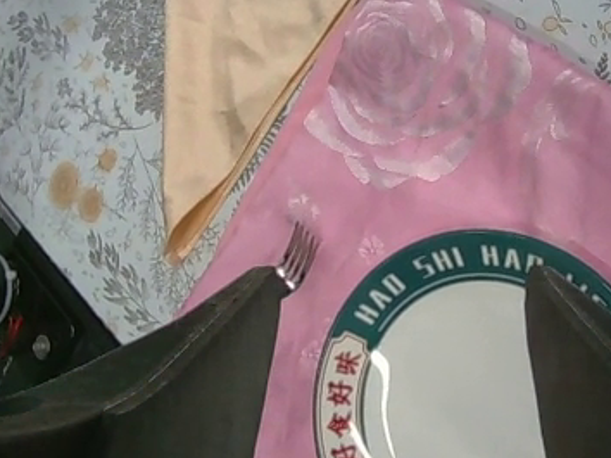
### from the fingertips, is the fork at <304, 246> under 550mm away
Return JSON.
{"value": true}

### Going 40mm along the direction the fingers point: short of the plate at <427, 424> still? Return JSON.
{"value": true}

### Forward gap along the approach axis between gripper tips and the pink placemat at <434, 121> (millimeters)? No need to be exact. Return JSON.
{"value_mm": 202}

